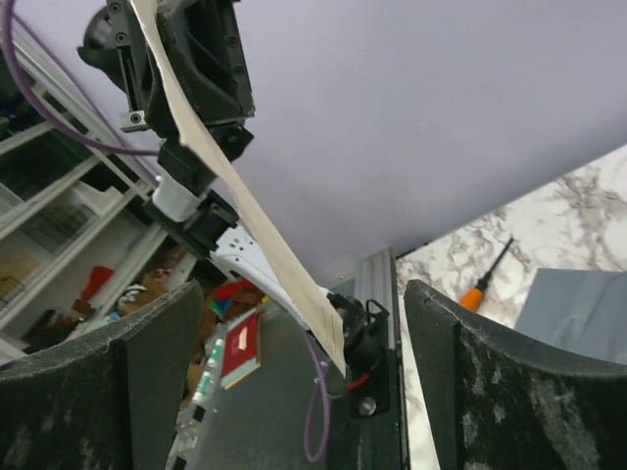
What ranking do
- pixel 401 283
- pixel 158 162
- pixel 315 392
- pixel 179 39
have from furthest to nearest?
pixel 401 283 → pixel 315 392 → pixel 158 162 → pixel 179 39

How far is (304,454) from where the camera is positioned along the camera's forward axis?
23.92 inches

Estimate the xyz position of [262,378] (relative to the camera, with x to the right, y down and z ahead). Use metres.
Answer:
(-0.119, 0.307, 0.837)

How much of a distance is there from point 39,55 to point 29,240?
1.68 meters

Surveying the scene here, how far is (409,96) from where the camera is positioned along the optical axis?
67.7cm

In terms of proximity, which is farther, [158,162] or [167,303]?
[158,162]

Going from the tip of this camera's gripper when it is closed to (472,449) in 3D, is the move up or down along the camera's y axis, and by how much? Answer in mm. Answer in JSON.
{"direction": "down", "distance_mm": 29}

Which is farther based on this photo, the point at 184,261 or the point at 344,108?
the point at 184,261

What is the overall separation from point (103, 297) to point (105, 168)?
0.87 m

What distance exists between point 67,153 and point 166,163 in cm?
258.5

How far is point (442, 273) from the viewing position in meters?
0.70

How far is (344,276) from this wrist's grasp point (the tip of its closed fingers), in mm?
773

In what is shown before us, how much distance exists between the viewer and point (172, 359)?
119mm

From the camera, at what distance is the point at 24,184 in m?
2.17

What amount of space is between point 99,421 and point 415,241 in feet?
2.68

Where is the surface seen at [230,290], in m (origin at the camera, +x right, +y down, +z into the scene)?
(-0.667, 0.408, 2.985)

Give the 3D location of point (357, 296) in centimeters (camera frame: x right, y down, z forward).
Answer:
(8.7, 12.5, 82.6)

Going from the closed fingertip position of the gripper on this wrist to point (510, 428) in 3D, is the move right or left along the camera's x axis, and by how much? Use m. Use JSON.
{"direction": "right", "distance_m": 0.041}

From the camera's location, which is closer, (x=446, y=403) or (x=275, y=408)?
(x=446, y=403)

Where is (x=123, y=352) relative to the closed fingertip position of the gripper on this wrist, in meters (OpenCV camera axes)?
(-0.039, 0.007, -0.060)

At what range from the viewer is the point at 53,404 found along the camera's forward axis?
0.214 ft

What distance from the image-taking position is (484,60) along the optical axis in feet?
2.07

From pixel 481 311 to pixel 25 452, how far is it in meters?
0.61

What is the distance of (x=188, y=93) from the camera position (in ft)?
0.62

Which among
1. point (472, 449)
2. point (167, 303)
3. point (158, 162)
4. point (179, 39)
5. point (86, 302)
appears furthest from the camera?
point (86, 302)

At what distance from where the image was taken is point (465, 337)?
3.51 inches

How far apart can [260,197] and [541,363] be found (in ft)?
2.60
